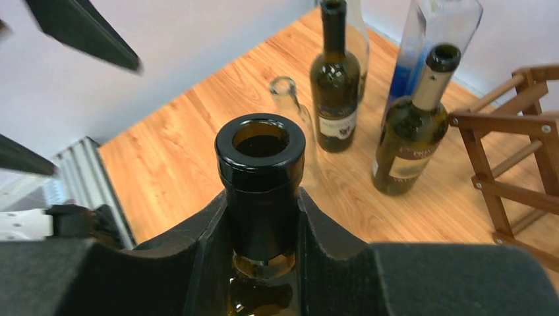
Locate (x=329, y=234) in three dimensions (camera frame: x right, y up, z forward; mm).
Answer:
(16, -23, 84)

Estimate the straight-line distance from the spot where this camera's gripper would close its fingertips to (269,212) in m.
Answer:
0.051

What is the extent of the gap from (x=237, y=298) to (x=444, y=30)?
34.4cm

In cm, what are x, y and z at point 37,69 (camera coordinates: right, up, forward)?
(-45.5, 16.6, 53.5)

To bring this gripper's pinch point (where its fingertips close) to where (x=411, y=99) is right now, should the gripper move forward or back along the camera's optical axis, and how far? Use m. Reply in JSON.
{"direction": "forward", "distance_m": 0.174}

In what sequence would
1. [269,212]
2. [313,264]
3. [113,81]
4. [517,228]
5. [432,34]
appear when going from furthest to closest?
[113,81] > [517,228] > [432,34] > [269,212] > [313,264]

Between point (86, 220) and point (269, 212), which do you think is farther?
point (86, 220)

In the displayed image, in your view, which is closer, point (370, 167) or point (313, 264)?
point (313, 264)

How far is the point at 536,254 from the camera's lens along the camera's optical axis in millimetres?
377

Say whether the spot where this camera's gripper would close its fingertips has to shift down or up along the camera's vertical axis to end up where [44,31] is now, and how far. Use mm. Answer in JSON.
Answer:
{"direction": "up", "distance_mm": 108}

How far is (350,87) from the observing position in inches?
15.75

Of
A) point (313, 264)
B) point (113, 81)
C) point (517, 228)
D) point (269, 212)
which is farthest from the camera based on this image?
point (113, 81)

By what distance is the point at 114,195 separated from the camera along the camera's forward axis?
599 millimetres

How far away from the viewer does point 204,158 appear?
60.4 centimetres

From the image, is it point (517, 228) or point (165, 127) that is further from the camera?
point (165, 127)

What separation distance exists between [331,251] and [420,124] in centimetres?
31.0

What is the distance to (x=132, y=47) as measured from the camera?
0.608 metres

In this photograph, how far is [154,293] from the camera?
0.054 metres

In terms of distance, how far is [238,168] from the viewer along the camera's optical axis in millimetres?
84

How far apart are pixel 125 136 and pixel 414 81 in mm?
624

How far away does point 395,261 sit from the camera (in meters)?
0.034

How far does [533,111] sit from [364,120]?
0.857 ft

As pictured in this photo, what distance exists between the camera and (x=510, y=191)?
0.360 m

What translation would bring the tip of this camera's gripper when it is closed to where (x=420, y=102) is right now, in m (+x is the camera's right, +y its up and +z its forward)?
(0.164, 0.079, 0.160)

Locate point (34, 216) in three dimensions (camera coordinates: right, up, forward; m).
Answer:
(-0.342, -0.086, 0.396)

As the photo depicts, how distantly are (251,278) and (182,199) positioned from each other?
1.560 feet

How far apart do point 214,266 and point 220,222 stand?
0.049ft
